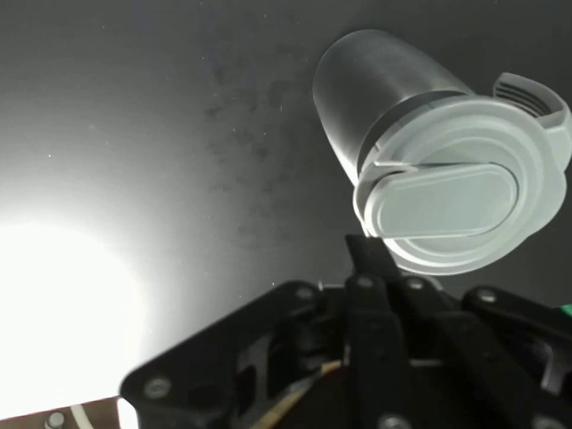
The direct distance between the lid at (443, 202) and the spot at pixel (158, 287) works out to 40.0 cm.
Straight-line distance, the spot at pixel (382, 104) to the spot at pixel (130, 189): 30.5 cm.
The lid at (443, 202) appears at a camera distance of 18.7 cm.
